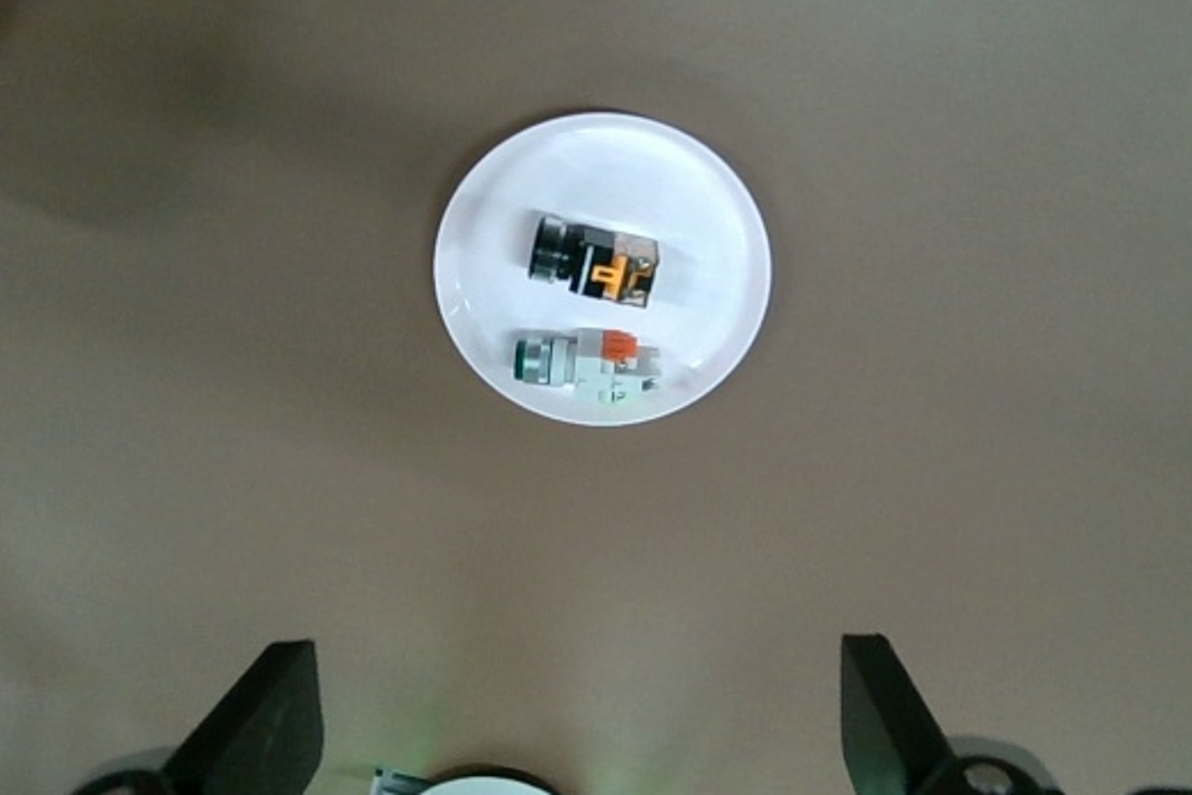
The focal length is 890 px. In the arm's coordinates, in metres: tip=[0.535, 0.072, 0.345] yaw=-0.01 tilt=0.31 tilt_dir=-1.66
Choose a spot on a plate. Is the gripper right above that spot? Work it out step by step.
Plate: at (624, 172)
Going straight down, the gripper lands at: (624, 181)
Error right in the picture ≈ 0.000 m
Error up in the picture ≈ 0.005 m
Picture right, in the arm's axes = (cos(yaw), sin(yaw)) = (cos(-0.01), sin(-0.01)) = (1.000, -0.010)
Picture up, in the arm's axes = (-sin(yaw), cos(yaw)) = (0.010, 1.000)
Move = error right × picture right + error up × picture up = 0.000 × (1.000, -0.010) + 0.005 × (0.010, 1.000) = (0.000, 0.005) m
Target = tip + move = (0.535, 0.072) + (0.000, 0.005) = (0.535, 0.077) m
Length of the move = √(0.000² + 0.005²) = 0.005 m
Lined up (within 0.02 m)? 0.005 < 0.02, so yes
